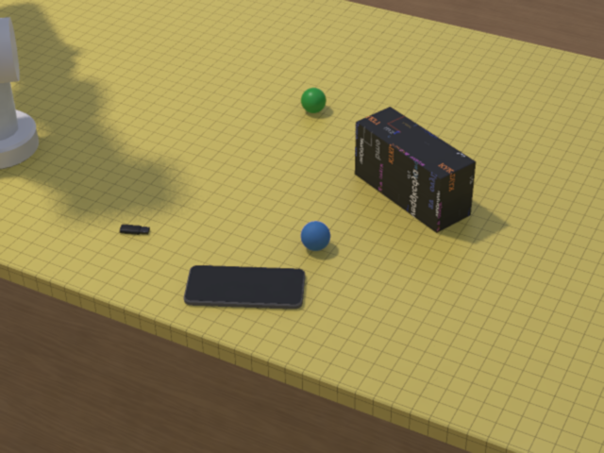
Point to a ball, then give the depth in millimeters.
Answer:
(315, 236), 1531 millimeters

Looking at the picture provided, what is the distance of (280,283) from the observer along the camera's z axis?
4.903ft

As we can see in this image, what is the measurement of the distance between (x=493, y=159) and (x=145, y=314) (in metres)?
0.580

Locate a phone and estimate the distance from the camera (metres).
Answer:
(244, 287), 1.489 metres

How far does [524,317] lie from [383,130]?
0.338 m

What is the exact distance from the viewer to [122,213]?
1627 mm

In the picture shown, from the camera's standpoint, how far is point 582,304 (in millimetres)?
1469

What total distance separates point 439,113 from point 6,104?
653 mm

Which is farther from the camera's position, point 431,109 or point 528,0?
point 528,0

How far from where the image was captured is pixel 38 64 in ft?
6.395

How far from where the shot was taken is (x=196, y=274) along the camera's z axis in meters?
1.511

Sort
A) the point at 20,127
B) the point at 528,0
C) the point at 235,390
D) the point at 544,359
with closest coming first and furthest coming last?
the point at 544,359 < the point at 20,127 < the point at 235,390 < the point at 528,0

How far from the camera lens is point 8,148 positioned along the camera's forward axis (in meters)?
1.697

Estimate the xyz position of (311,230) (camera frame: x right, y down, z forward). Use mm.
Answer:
(13, 6, 1533)

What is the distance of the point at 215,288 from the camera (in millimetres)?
1489

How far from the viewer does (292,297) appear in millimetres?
1473

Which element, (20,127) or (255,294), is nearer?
(255,294)

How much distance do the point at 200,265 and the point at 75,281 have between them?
0.531ft

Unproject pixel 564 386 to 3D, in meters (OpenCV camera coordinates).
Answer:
(0.305, 0.186, 1.359)
